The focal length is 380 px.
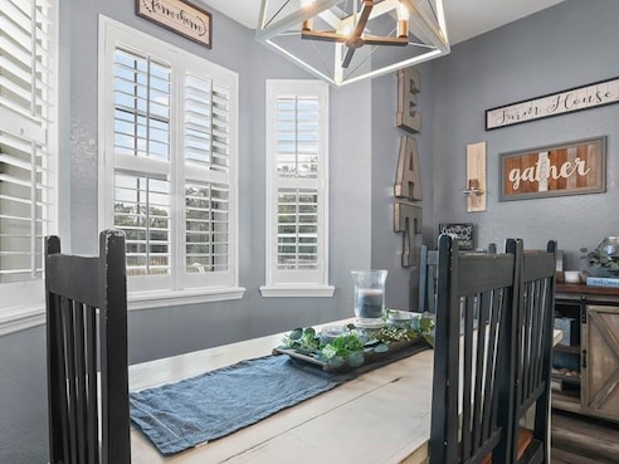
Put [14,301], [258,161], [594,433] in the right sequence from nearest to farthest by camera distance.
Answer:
[14,301] → [594,433] → [258,161]

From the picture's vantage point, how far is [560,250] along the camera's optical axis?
316cm

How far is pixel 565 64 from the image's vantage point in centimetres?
324

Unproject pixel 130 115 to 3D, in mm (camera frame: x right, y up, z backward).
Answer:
(-1202, 780, -2592)

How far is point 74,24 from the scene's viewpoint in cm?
230

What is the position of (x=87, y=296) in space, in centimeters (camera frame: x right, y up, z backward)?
(-40, -12, -69)

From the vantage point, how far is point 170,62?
2.80m

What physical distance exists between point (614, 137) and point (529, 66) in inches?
38.7

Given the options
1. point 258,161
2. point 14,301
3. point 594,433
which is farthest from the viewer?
point 258,161

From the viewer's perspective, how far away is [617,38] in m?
3.00

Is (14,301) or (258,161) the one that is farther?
(258,161)

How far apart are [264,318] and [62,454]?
2.33 m

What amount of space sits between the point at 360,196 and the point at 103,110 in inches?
76.7

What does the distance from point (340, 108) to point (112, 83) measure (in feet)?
5.69

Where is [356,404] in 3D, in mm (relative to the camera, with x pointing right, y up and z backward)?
(130, -476, -1028)

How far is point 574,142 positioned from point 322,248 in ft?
7.36

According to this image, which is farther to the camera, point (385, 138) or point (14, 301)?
point (385, 138)

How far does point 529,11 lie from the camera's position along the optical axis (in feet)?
11.2

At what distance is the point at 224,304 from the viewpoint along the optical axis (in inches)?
120

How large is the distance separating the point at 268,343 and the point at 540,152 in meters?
3.02

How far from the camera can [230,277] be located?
3133 millimetres

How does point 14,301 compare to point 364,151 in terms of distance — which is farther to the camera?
point 364,151

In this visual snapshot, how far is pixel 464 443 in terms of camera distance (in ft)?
2.73
